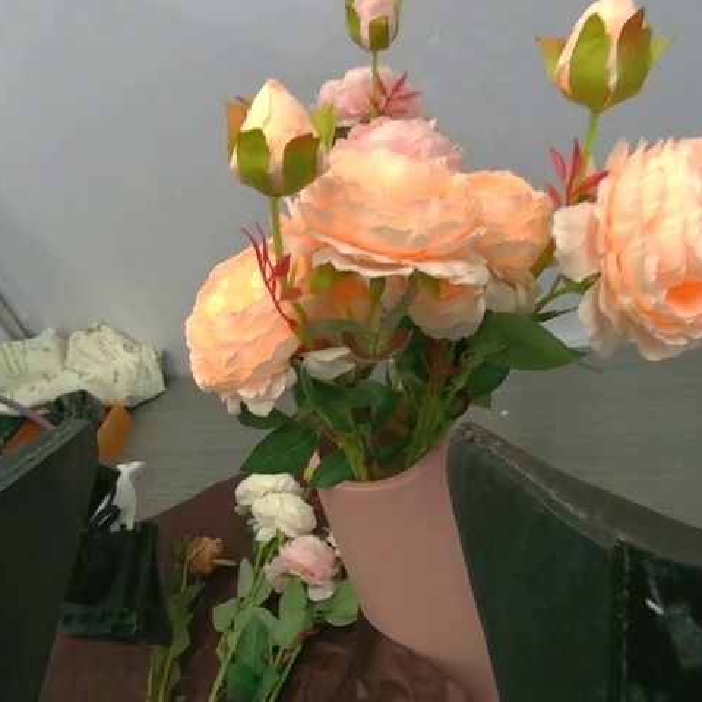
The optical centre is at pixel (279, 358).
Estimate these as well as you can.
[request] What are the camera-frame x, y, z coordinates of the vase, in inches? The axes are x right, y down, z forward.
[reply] [2.5, 3.4, 13.8]
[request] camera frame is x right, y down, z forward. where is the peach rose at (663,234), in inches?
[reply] [4.6, -1.5, 7.5]
